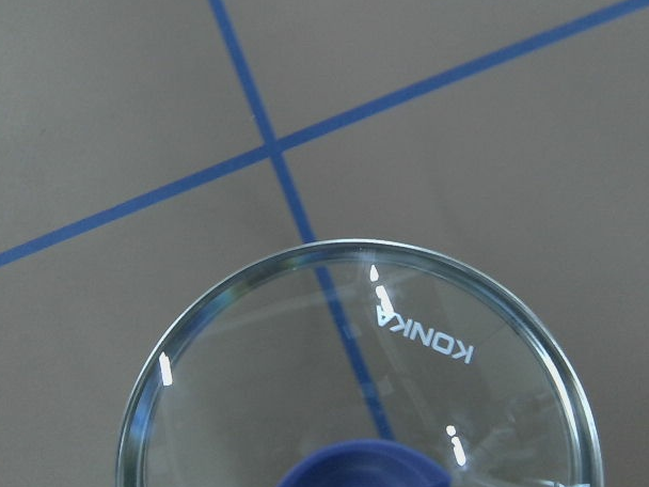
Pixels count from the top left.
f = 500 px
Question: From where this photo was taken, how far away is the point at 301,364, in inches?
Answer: 13.6 in

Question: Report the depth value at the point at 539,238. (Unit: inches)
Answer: 13.9 in

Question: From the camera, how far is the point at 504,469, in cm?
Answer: 22.3 cm

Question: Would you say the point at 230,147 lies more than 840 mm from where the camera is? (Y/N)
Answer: N

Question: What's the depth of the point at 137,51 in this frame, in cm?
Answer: 38.8 cm

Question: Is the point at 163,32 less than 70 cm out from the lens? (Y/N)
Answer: Y

